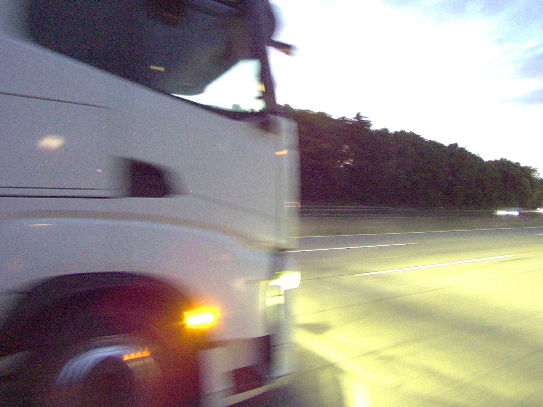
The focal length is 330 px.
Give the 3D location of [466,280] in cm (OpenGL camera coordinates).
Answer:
(406, -156, -708)

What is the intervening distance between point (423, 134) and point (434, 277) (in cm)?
6598

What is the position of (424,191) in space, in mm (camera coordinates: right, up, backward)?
(29234, 2190, -65009)

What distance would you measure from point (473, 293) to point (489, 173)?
270 ft

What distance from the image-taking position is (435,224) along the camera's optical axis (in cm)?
2236

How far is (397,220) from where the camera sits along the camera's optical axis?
20.2 metres

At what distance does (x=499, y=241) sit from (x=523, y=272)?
27.6 feet

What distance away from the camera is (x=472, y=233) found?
19.7 m

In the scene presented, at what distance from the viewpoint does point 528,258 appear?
10.4m

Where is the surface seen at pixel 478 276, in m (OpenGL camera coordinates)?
(4.59, -1.57, -7.55)

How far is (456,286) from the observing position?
6.50 m

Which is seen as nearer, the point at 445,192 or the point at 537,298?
the point at 537,298

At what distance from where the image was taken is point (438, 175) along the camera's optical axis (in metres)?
64.1

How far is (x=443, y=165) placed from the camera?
66.0 m

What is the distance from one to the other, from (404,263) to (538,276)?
278 cm

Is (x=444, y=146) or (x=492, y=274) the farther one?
(x=444, y=146)

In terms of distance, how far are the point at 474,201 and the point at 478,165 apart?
25.4ft

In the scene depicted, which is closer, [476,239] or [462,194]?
[476,239]

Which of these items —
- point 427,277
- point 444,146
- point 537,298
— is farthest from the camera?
point 444,146

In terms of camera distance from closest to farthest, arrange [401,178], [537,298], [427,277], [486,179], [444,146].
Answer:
[537,298], [427,277], [401,178], [444,146], [486,179]

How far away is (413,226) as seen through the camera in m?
20.9

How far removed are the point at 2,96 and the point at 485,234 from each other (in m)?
22.4

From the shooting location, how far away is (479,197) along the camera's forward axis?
250 ft
